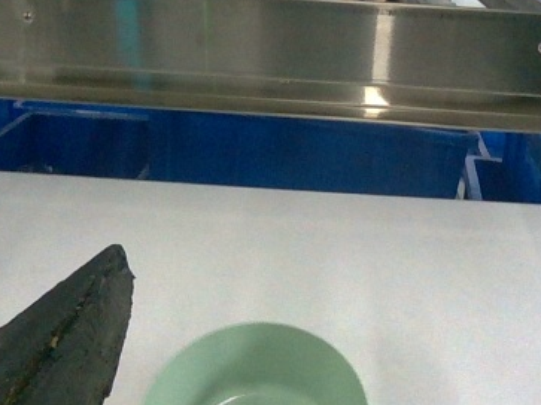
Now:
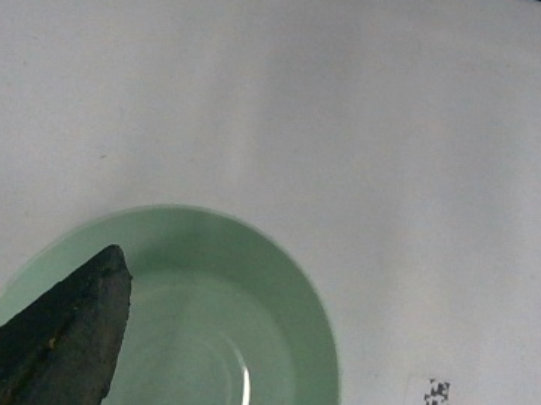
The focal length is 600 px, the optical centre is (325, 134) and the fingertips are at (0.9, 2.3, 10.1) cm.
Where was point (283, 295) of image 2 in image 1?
[322, 381]
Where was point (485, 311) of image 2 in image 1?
[456, 382]
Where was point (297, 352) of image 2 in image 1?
out of view
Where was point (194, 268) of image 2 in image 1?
[256, 380]
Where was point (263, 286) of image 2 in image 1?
[304, 382]
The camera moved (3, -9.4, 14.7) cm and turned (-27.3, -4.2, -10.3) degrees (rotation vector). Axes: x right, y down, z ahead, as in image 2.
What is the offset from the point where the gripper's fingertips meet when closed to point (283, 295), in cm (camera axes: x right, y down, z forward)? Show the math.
Same point in image 1: (322, 381)
Lens distortion: small
With the camera's turn undone = (322, 381) rotated by (27.3, 4.2, 10.3) degrees = (349, 83)
Disparity in y = 83 - 295 = -212 px
Pixels from centre = 83 - 134 = -51 px
Depth = (focal length * move down - pixels from centre * move ahead) / disparity = (600 * (-9.4) - (-51) * 14.7) / (-212) = (-5640 - (-749.7)) / (-212) = -4890.3 / (-212) = 23.1 cm
Right of the camera = (x - centre x) * depth / focal length = (283 - 325) * 23.1 / 600 = -1.6 cm
Down from the camera = (y - centre y) * depth / focal length = (295 - 134) * 23.1 / 600 = 6.2 cm
From the fingertips = (right, down, depth) - fingertips = (-1.6, 6.2, 23.1) - (0.9, 2.3, 10.1) = (-2.5, 3.9, 13.0) cm
Between the fingers? no
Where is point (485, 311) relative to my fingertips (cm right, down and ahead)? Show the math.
Same point in image 1: (456, 382)
Lens distortion: small
With the camera's turn undone = (456, 382) rotated by (27.3, 4.2, 10.3) degrees = (472, 108)
Disparity in y = 108 - 311 = -203 px
Pixels from centre = 108 - 134 = -26 px
Depth = (focal length * move down - pixels from centre * move ahead) / disparity = (600 * (-9.4) - (-26) * 14.7) / (-203) = (-5640 - (-382.2)) / (-203) = -5257.8 / (-203) = 25.9 cm
Right of the camera = (x - centre x) * depth / focal length = (485 - 325) * 25.9 / 600 = 6.9 cm
Down from the camera = (y - centre y) * depth / focal length = (311 - 134) * 25.9 / 600 = 7.6 cm
From the fingertips = (right, down, depth) - fingertips = (6.9, 7.6, 25.9) - (0.9, 2.3, 10.1) = (6.0, 5.3, 15.8) cm
Between the fingers? no
